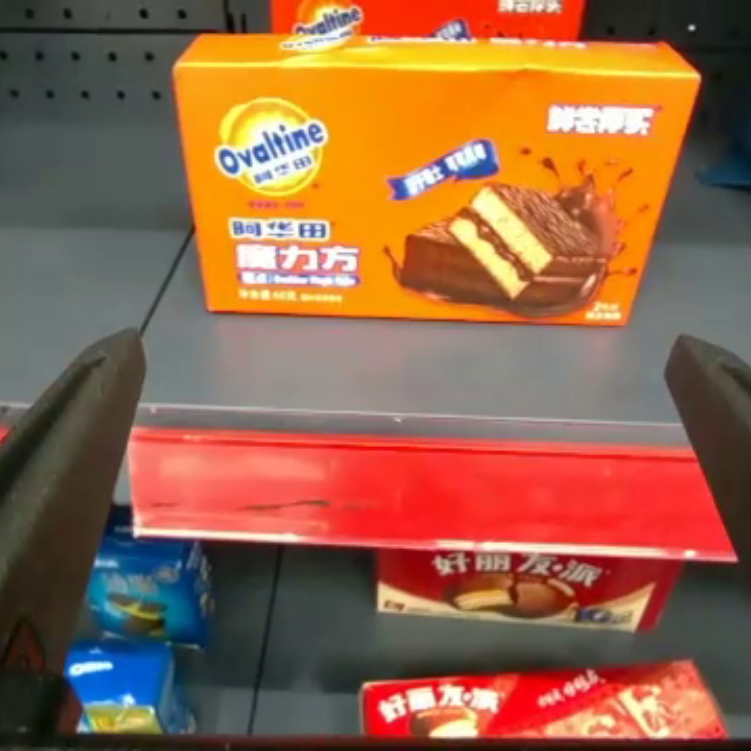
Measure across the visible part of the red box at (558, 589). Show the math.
True span ≈ 27.9 cm
Endpoints: (379, 580), (666, 596)
Span in the image = sqrt((666 - 379)^2 + (596 - 580)^2) = 287 px
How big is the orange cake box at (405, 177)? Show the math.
True span ≈ 20.8 cm
Endpoints: (189, 171), (667, 186)
Span in the image = sqrt((667 - 189)^2 + (186 - 171)^2) = 478 px
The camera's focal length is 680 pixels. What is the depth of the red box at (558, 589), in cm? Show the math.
Distance = focal length * true span / span in the image = 680 * 27.9 / 287 = 66.1 cm
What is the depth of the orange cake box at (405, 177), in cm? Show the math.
Distance = focal length * true span / span in the image = 680 * 20.8 / 478 = 29.6 cm
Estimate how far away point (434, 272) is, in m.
0.32
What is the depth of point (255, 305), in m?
0.33
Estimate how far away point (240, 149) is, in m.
0.29
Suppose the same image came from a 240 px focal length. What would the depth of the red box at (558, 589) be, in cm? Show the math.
Distance = focal length * true span / span in the image = 240 * 27.9 / 287 = 23.3 cm
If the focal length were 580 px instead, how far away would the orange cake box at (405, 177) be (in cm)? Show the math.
Distance = focal length * true span / span in the image = 580 * 20.8 / 478 = 25.2 cm
